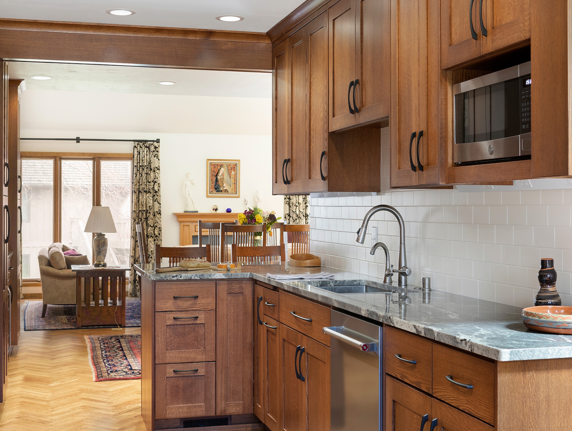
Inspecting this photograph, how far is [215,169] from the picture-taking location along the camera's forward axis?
32.9 feet

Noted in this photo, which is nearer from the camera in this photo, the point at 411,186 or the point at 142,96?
the point at 411,186

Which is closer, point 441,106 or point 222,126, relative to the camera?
point 441,106

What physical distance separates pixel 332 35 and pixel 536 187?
1.57 m

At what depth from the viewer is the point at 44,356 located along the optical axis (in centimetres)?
550

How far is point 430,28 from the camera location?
2364 millimetres

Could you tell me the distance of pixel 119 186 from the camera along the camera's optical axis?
379 inches

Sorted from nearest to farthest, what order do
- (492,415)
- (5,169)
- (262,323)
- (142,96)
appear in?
(492,415) → (262,323) → (5,169) → (142,96)

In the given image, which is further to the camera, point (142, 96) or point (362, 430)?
point (142, 96)

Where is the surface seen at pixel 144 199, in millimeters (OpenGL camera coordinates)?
(-2240, 262, -9508)

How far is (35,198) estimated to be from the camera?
30.6 feet

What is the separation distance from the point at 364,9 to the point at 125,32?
5.79 feet

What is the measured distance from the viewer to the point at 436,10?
2.31m

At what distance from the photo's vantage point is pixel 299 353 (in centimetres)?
296

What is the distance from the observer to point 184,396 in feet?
11.8

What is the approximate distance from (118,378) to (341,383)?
2.86 meters

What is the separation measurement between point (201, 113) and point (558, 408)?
8322 millimetres

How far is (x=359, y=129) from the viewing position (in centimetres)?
338

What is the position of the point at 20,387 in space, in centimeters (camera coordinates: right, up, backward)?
(-202, -131, -455)

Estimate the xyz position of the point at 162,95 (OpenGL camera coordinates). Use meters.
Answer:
(-1.86, 1.80, -9.00)

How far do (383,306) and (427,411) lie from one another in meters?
0.49

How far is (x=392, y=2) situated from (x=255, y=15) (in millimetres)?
1288

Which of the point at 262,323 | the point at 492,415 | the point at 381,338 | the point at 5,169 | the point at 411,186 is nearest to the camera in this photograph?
the point at 492,415
